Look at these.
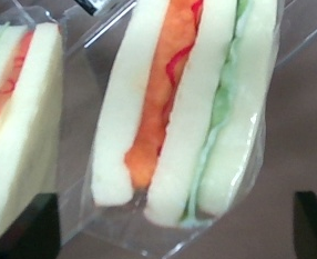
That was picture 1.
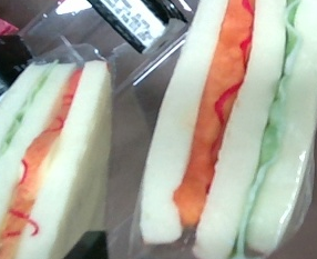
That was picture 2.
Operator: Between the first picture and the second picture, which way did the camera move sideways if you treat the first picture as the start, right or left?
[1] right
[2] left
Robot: 2
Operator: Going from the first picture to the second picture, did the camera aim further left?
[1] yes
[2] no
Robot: 1
